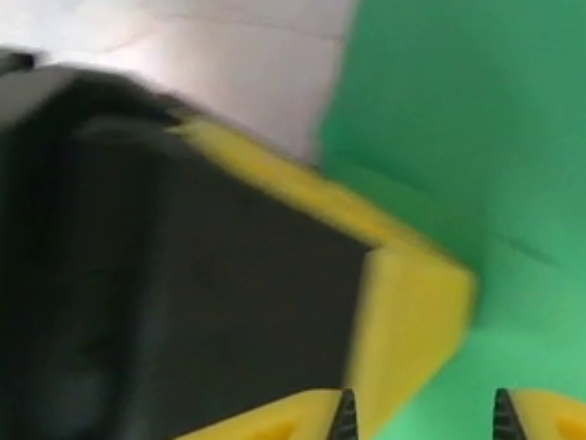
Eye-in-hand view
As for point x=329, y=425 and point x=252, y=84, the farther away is point x=252, y=84.
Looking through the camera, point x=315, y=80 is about 18.2 centimeters away.
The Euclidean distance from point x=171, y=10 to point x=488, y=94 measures 10.6 centimeters.
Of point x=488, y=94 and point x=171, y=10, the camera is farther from point x=171, y=10.
